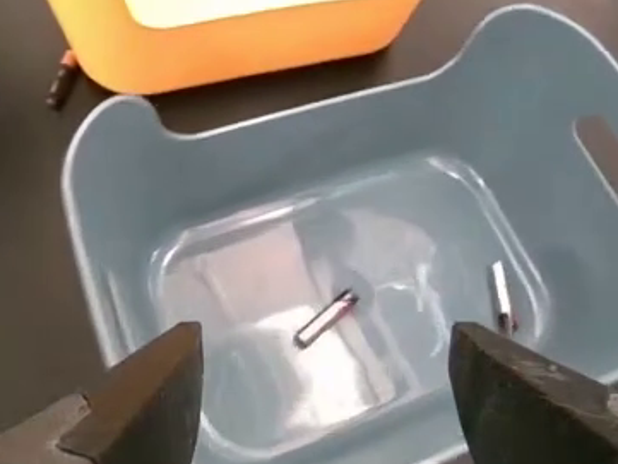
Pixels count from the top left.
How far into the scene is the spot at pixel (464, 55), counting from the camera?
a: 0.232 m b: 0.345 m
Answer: b
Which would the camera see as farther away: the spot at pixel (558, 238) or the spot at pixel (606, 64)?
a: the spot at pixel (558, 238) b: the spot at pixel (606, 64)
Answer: a
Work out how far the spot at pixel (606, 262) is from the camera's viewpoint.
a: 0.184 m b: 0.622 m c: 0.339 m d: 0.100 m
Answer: c
